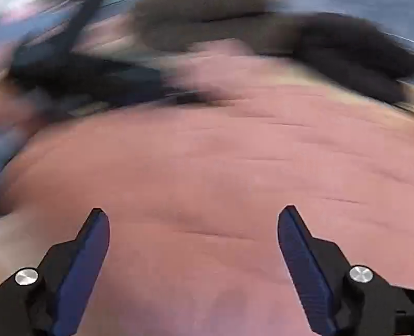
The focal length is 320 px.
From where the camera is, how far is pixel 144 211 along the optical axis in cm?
18.7

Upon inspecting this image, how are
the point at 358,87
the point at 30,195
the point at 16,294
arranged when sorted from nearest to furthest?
the point at 16,294 < the point at 30,195 < the point at 358,87

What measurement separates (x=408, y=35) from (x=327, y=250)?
104.7cm

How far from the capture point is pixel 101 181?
0.649 ft

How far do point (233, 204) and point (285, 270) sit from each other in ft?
0.181

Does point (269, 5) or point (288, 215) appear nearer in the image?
point (288, 215)

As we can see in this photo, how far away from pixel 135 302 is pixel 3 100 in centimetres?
17.3

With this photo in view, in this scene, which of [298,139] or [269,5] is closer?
[298,139]

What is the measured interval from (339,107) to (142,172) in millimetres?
242

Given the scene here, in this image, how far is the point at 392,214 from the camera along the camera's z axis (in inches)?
8.78

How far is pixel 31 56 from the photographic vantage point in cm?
18.8

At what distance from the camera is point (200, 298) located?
5.94 inches

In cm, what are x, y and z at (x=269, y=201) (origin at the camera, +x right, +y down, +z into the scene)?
(4.3, 2.3, 21.3)

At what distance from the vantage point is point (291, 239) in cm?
10.8

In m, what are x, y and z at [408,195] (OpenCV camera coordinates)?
(0.179, 0.029, 0.243)

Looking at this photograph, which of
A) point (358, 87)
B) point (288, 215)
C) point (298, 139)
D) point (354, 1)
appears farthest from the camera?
point (354, 1)

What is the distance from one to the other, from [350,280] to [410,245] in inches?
6.74

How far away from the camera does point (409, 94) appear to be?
434mm

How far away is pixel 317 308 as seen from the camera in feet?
0.263

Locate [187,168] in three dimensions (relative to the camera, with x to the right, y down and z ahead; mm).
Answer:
(-14, 0, 219)

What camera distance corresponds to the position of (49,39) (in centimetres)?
19.2

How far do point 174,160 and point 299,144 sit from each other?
116 millimetres

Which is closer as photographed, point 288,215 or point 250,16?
point 288,215
